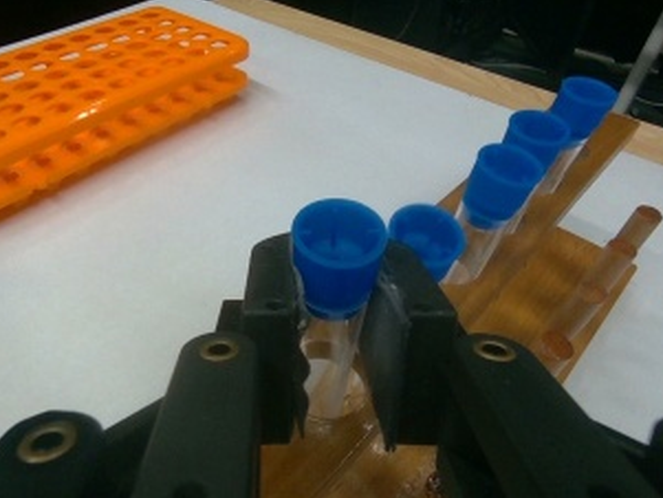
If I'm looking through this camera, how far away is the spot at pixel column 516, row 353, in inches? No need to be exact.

Approximately 3 in.

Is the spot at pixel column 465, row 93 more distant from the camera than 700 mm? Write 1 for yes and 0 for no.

0

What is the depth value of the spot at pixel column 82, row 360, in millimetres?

214 mm.

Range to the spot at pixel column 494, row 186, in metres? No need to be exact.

It's about 0.13 m away.

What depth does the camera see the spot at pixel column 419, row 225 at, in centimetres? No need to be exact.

Roughly 9 cm.

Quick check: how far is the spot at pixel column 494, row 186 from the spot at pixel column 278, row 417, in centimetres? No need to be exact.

I'd say 8 cm.

